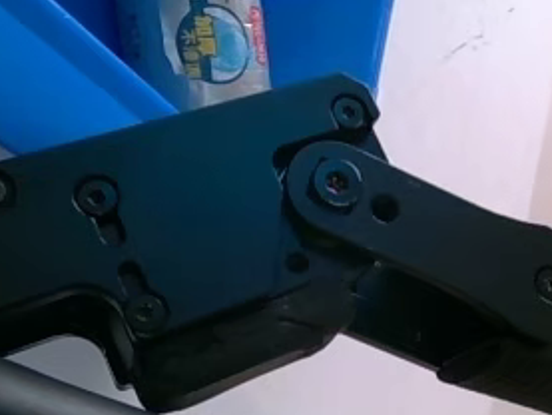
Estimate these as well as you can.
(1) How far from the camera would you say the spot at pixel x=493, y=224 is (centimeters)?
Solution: around 9.0 centimeters
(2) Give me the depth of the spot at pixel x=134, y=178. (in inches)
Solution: around 3.4 inches
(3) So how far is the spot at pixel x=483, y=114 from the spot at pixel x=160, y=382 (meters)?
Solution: around 0.503 meters
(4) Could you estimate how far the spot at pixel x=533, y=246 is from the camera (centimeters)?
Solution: around 9.0 centimeters
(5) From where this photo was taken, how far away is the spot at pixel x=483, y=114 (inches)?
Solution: around 21.8 inches
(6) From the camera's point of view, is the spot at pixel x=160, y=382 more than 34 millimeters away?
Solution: yes
